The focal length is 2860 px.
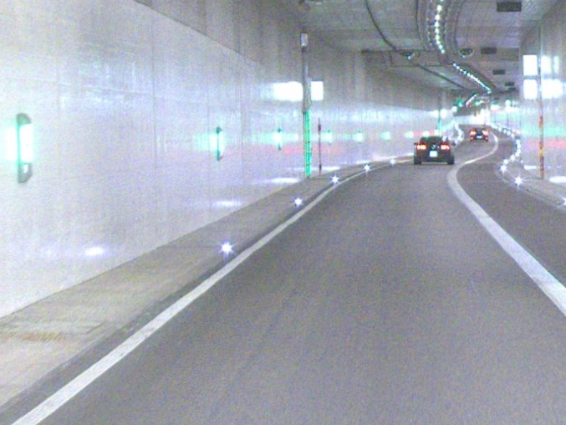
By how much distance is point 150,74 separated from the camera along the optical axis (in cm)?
3291

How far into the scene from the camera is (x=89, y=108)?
88.1ft

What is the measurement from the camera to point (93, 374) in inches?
722

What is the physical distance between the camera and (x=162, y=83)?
34.2 metres

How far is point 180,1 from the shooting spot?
120ft

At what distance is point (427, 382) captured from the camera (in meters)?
17.7

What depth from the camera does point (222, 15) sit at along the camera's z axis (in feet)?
147
